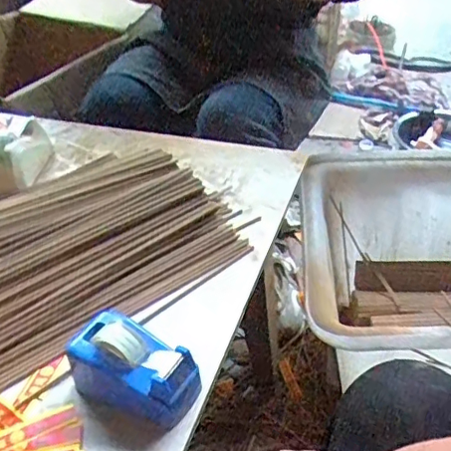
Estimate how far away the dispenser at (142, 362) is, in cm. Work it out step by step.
Edges: (70, 339), (192, 405)
Actual span ~ 11.3 cm
Span in the image = sqrt((192 - 70)**2 + (405 - 339)**2) = 139 px
Focal length ~ 560 px
Depth = focal length * actual span / span in the image = 560 * 11.3 / 139 = 45.5 cm
